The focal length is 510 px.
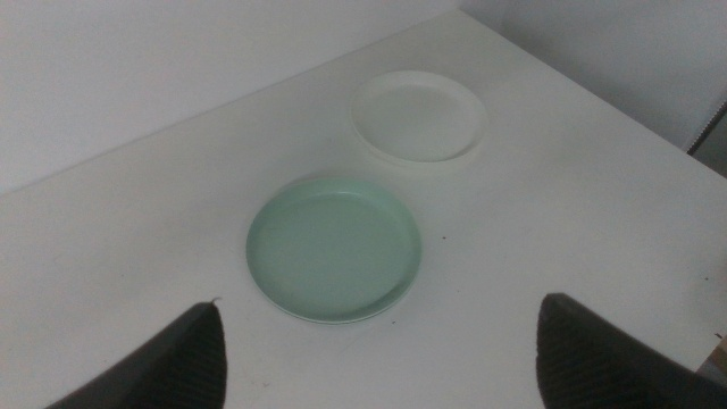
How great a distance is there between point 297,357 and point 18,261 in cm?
31.1

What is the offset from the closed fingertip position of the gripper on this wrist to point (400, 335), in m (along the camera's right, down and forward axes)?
(0.027, 0.097, 0.382)

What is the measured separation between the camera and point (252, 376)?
0.47m

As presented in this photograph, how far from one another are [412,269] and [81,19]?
1.374 feet

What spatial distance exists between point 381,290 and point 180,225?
0.24m

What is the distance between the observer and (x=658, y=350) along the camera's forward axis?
50.4 cm

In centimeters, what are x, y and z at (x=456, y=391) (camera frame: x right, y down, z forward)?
(7.9, 16.8, 47.0)

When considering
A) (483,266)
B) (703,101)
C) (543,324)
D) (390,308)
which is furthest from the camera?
(703,101)

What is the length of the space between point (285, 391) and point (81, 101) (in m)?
0.39

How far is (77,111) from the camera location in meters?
0.58

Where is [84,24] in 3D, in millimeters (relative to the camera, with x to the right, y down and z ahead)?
(-288, -185, 522)

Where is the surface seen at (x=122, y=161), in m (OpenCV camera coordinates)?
(-0.301, -0.055, 0.630)

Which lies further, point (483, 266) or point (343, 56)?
point (343, 56)

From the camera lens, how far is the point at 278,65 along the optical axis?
72.2cm

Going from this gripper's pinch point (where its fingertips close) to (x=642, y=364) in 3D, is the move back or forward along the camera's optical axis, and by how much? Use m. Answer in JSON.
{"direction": "back", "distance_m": 0.035}

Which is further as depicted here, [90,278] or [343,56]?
[343,56]

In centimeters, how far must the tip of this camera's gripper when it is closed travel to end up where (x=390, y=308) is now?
40.7

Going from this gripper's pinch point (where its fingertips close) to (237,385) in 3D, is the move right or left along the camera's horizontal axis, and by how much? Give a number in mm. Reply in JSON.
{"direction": "left", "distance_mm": 121}

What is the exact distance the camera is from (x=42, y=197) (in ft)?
1.93

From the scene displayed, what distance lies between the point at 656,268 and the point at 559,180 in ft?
0.49

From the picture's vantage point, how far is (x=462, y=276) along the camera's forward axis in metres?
0.55

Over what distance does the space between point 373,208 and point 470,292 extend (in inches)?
5.75

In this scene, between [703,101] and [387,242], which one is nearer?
[387,242]

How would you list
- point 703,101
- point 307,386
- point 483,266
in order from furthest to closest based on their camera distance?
1. point 703,101
2. point 483,266
3. point 307,386

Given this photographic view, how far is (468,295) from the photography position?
1.745 ft

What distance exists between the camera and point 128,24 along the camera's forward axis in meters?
0.55

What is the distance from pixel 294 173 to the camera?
2.069 feet
